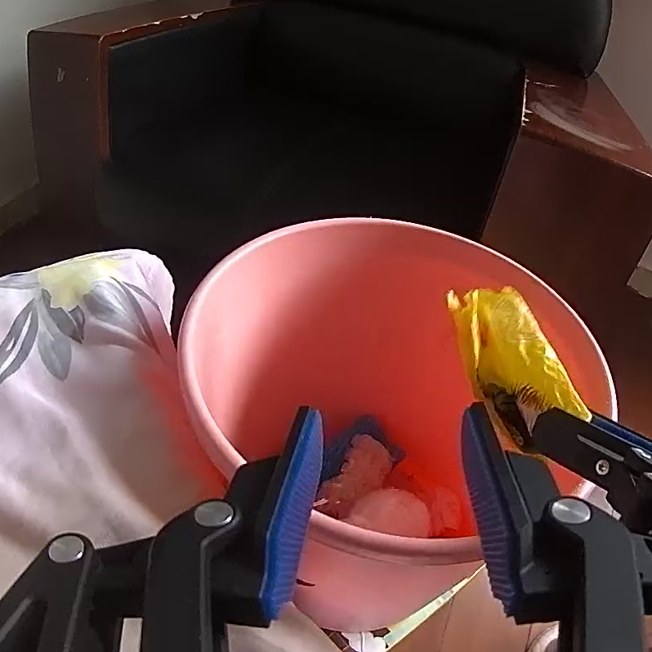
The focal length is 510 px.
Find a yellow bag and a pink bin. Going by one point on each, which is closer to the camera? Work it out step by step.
Yellow bag: pixel (514, 367), depth ≈ 18.5 cm
Pink bin: pixel (328, 315), depth ≈ 34.3 cm
Depths: 18.5 < 34.3
Closer: yellow bag
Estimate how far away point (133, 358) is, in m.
0.234
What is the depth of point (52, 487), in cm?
16.8
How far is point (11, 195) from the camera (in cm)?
96.0
